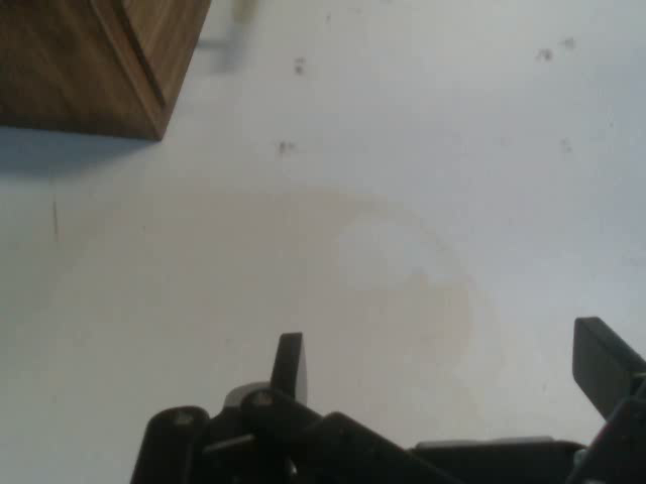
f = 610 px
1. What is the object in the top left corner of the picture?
A brown wooden box-like object
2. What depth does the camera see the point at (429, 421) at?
~31.2 centimeters
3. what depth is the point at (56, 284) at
~35.9 centimeters
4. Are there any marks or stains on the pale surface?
Yes, it has a tan stain and several small dark marks.
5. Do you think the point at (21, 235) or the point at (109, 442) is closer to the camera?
the point at (109, 442)
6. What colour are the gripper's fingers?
Black
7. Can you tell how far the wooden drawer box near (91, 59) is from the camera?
~34.6 centimeters
